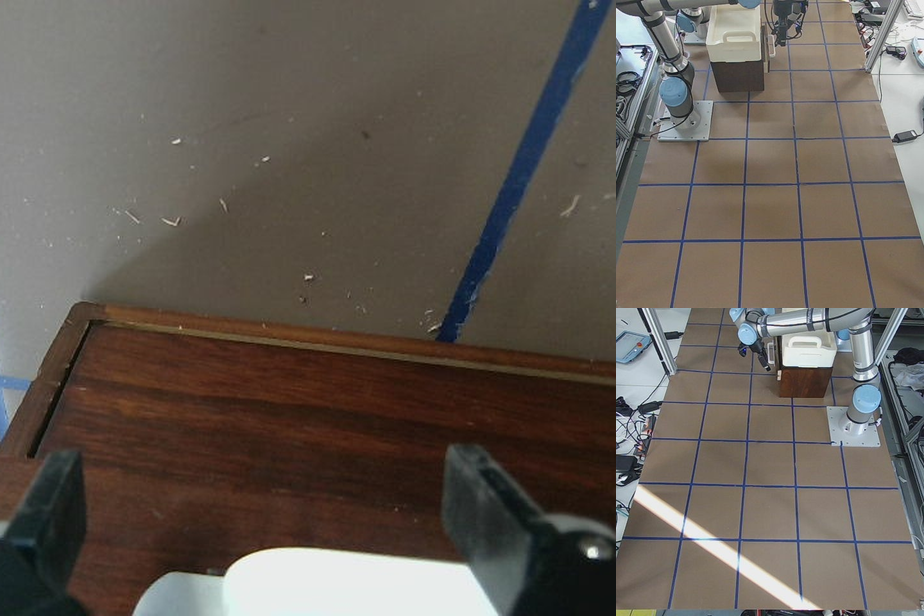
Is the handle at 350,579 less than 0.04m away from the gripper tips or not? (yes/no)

no

